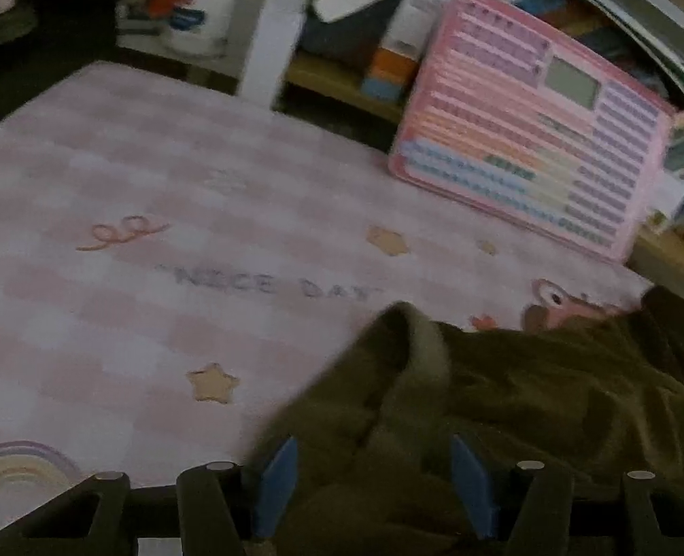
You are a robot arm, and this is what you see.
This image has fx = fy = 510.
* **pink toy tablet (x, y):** (538, 145)
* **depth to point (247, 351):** 0.278m
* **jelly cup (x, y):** No jelly cup in view
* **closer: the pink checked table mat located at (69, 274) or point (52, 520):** Point (52, 520)
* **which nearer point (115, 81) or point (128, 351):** Point (128, 351)
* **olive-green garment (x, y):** (544, 396)
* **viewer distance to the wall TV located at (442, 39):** Not found
